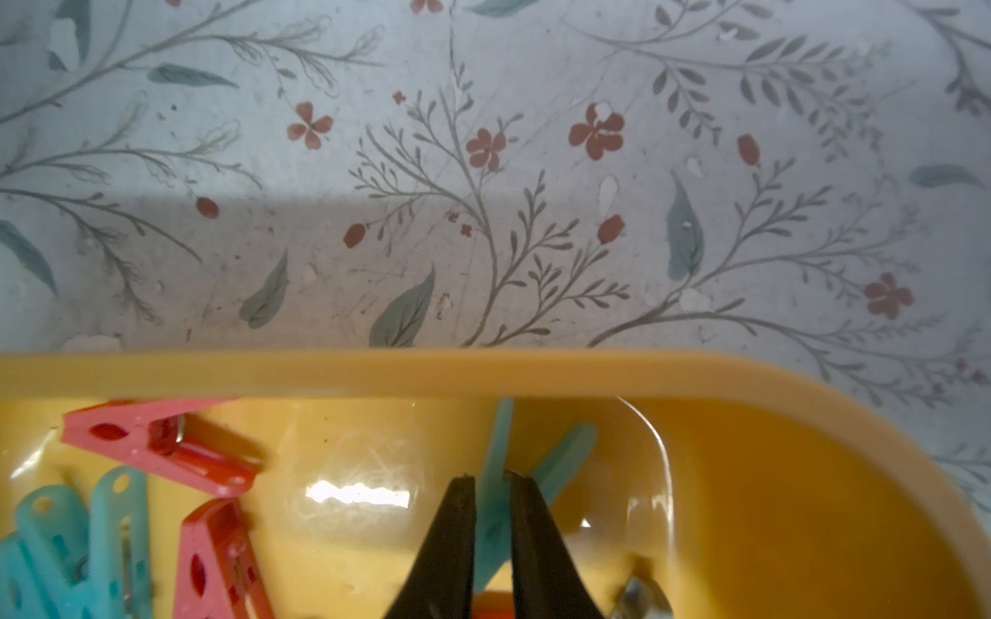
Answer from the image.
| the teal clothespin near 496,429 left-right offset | Right 0.1 cm |
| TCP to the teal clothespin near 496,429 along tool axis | 2.0 cm |
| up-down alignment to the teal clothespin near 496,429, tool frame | Up 0.5 cm |
